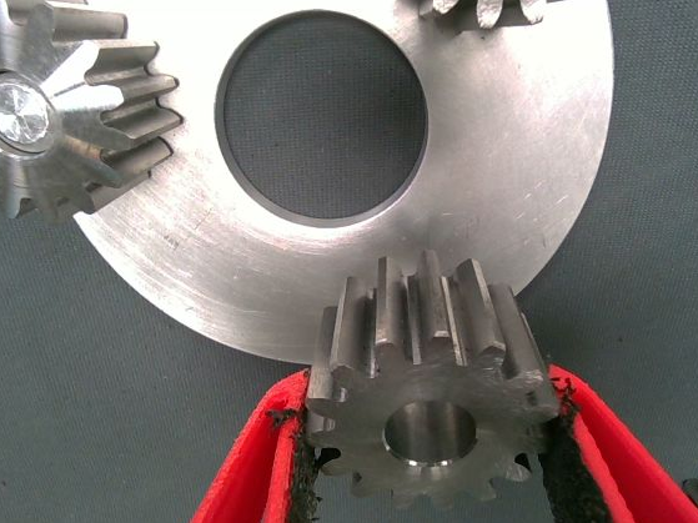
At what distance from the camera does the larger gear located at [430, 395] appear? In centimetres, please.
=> 8 centimetres
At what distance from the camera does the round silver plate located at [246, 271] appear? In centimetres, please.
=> 13 centimetres
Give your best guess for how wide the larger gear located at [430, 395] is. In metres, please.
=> 0.04 metres
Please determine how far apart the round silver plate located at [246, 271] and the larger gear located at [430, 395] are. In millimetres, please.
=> 71 millimetres
